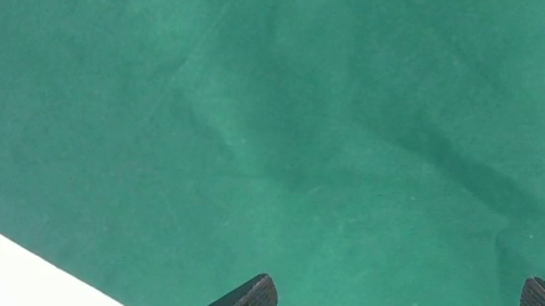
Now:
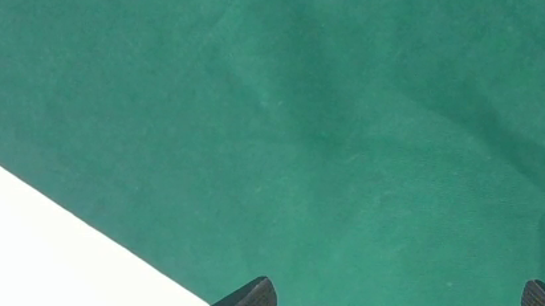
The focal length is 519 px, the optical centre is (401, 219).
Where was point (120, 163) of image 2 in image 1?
[88, 205]
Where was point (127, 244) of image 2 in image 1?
[98, 284]
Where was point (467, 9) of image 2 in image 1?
[415, 47]
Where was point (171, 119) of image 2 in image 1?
[138, 161]
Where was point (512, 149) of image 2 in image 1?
[465, 173]
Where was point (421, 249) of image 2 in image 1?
[386, 273]
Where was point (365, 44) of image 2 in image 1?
[321, 82]
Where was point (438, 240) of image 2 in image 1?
[401, 263]
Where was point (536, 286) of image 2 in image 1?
on the gripper
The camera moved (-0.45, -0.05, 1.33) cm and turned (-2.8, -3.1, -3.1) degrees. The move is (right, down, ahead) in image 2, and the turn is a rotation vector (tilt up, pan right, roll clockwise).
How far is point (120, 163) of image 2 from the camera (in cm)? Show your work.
Match in image 1: (88, 205)
Lens distortion: small
With the camera's turn undone = (88, 205) rotated by (2.8, 3.1, 3.1) degrees = (126, 165)
Parallax in x = 126 - 120 = 6 px, too small to triangulate
Depth by eye: about 24.8 cm
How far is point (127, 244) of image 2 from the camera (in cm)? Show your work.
Match in image 1: (98, 284)
Lens distortion: small
With the camera's turn undone = (98, 284) rotated by (2.8, 3.1, 3.1) degrees = (133, 242)
Parallax in x = 133 - 127 = 6 px, too small to triangulate
Depth by eye: about 26.7 cm
